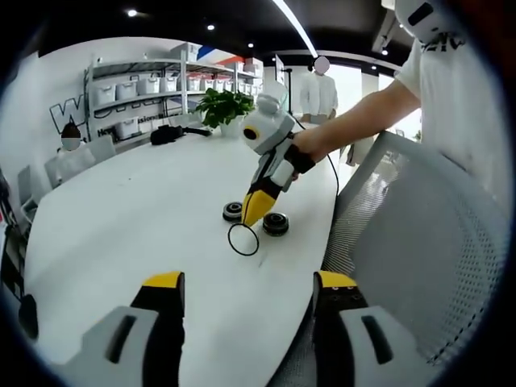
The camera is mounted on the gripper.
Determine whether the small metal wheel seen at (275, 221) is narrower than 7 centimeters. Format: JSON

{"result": true}

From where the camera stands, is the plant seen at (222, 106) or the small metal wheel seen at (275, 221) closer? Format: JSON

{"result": "small metal wheel"}

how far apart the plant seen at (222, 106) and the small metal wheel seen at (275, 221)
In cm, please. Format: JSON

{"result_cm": 77.8}

